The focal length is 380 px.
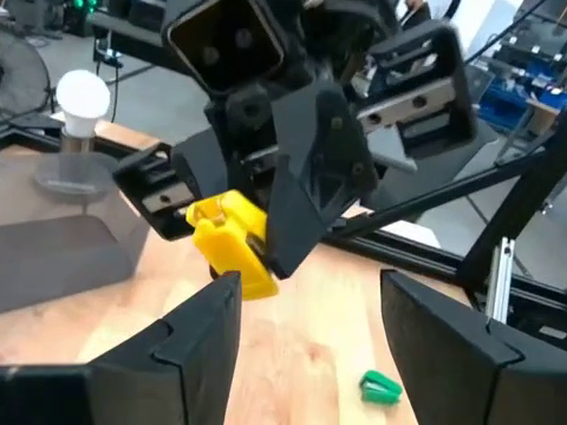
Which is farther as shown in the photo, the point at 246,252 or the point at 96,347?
the point at 96,347

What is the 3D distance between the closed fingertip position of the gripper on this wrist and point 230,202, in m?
0.034

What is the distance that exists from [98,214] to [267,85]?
360mm

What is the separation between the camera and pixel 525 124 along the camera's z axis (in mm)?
4720

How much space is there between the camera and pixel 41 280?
12.64 inches

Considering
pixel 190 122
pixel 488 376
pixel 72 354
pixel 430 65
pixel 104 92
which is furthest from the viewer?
pixel 190 122

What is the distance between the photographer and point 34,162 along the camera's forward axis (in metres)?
0.443

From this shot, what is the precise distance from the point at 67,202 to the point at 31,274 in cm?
17.1

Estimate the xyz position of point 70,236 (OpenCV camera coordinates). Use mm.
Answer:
(-238, 27, 418)

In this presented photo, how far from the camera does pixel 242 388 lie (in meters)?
0.334

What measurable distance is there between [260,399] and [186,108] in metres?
2.982

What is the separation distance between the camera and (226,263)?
0.403 ft

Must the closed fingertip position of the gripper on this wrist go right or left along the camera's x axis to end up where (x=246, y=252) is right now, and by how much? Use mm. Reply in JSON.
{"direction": "left", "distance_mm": 19}

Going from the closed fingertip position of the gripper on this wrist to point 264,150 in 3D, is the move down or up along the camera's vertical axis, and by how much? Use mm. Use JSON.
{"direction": "up", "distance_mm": 52}

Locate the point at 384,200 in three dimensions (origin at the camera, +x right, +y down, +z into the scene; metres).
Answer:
(0.231, -0.028, 0.883)

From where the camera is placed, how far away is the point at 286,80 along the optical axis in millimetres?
187

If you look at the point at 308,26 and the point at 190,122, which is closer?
the point at 308,26

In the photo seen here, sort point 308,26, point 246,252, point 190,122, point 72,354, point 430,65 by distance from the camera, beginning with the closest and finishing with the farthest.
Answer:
point 246,252 < point 430,65 < point 308,26 < point 72,354 < point 190,122

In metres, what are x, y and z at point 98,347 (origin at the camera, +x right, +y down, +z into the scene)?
(-0.159, 0.116, 0.321)

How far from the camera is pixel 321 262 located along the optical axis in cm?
54.5

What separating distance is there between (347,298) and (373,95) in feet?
1.180

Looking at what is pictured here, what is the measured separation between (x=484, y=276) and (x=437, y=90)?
0.519 metres

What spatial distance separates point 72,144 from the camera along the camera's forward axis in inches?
18.10

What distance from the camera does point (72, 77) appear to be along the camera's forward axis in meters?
0.431

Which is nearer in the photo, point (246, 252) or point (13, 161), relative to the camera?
point (246, 252)

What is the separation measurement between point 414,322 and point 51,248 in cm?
41.1

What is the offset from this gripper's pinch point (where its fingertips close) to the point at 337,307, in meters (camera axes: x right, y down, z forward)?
(0.059, 0.097, 0.362)
